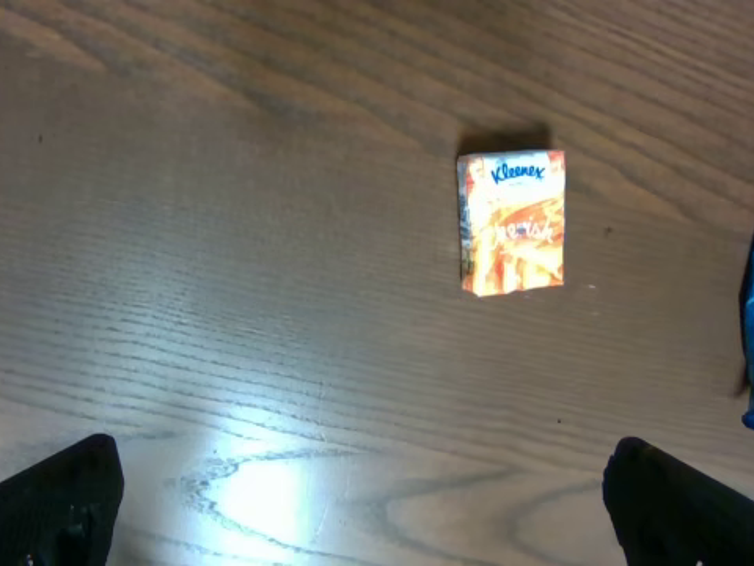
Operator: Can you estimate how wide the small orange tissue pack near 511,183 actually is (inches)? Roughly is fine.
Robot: 2
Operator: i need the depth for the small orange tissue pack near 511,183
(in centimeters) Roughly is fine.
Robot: 26
